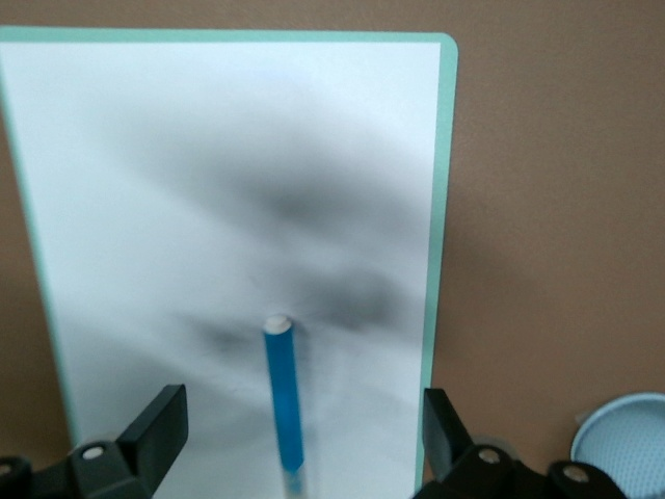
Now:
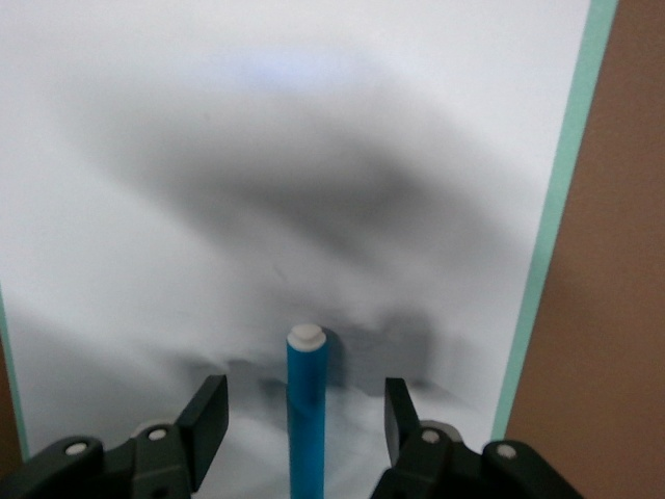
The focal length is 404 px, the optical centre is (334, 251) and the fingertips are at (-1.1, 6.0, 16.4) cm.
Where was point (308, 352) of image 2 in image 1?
[279, 334]
